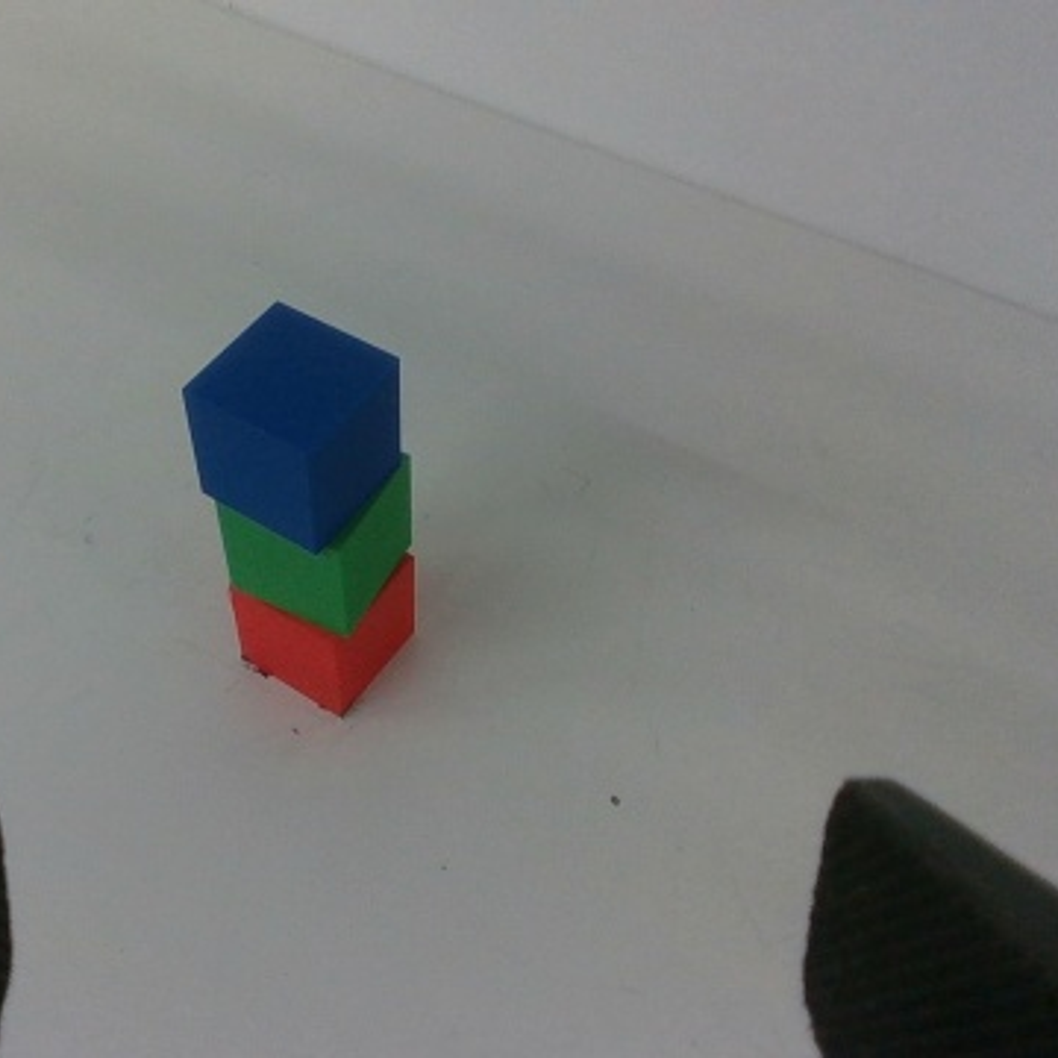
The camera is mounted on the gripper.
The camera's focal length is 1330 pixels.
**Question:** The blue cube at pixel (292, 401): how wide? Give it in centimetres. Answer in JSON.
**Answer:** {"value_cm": 7.4}

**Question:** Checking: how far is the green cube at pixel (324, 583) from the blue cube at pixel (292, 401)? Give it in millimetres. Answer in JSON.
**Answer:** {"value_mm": 74}

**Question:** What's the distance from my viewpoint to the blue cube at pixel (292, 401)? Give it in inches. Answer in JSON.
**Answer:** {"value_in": 16.3}

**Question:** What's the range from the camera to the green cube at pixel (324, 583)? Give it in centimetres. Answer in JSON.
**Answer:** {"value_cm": 45.9}

